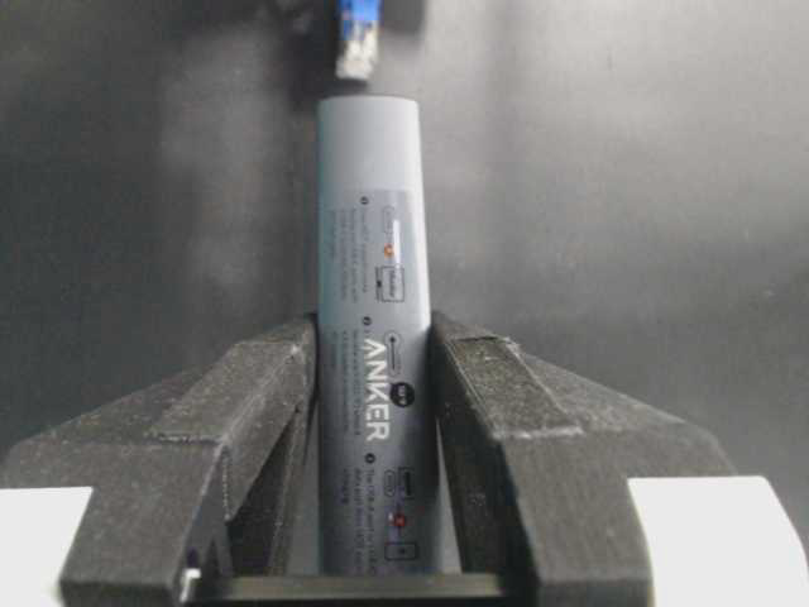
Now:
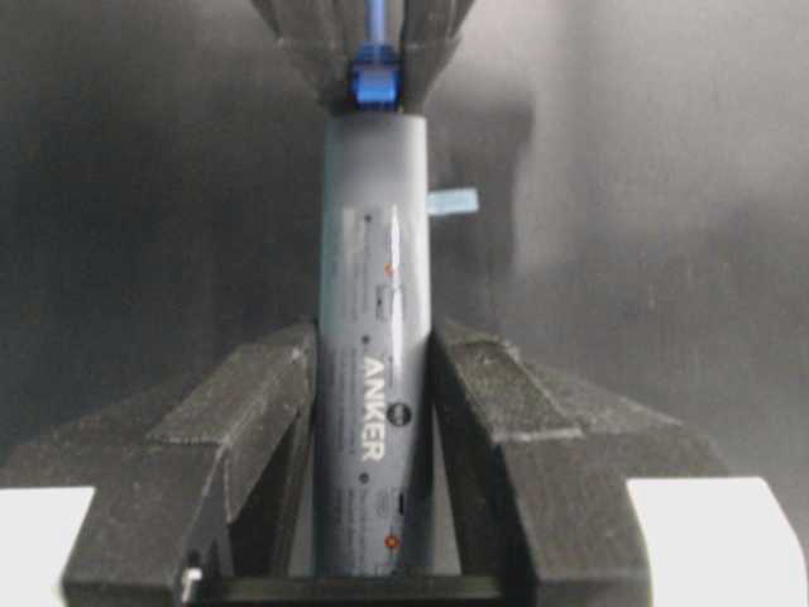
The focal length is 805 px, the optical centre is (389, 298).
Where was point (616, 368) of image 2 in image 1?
[496, 271]
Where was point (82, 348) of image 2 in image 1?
[49, 214]
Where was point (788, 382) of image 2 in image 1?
[631, 294]
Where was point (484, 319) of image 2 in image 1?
hidden
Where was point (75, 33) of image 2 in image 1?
out of view
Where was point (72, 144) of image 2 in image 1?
[58, 48]
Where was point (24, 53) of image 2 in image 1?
out of view
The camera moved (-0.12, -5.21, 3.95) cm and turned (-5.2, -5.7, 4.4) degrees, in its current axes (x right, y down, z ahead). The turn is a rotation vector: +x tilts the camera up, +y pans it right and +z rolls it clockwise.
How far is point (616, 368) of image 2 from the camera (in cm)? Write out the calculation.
Match in image 1: (496, 271)
Lens distortion: small
With the camera's turn undone = (496, 271) rotated by (5.2, 5.7, -4.4) degrees = (575, 185)
Parallax in y = 185 − 368 = -183 px
Pixels from centre = 185 − 298 = -113 px
Depth = (focal length × move down − pixels from centre × move ahead) / parallax = (805 × (-5.21) − (-113) × 3.95) / (-183) = (-4194.05 − (-446.35)) / (-183) = -3747.7 / (-183) = 20.5 cm
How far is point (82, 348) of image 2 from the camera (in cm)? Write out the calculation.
Match in image 1: (49, 214)
Lens distortion: small
With the camera's turn undone = (49, 214) rotated by (5.2, 5.7, -4.4) degrees = (128, 167)
Parallax in y = 167 − 348 = -181 px
Pixels from centre = 167 − 298 = -131 px
Depth = (focal length × move down − pixels from centre × move ahead) / parallax = (805 × (-5.21) − (-131) × 3.95) / (-181) = (-4194.05 − (-517.45)) / (-181) = -3676.6 / (-181) = 20.3 cm
